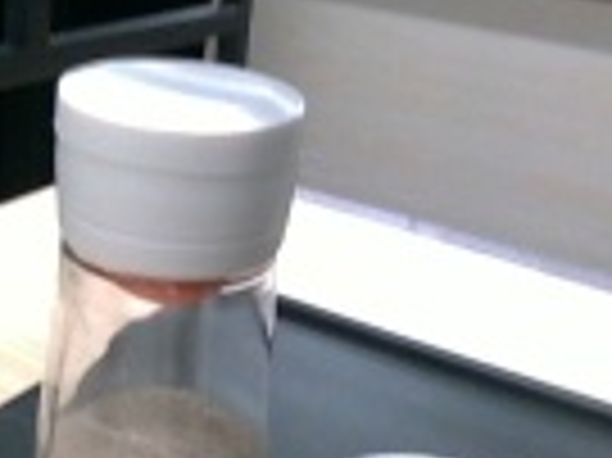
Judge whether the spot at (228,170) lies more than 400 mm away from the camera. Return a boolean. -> false
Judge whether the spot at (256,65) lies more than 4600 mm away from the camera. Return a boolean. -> false
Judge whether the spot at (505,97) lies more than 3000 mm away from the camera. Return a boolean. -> false
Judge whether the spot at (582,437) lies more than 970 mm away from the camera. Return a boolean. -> false
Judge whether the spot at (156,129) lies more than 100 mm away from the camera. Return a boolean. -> true
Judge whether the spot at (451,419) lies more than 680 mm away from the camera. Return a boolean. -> false
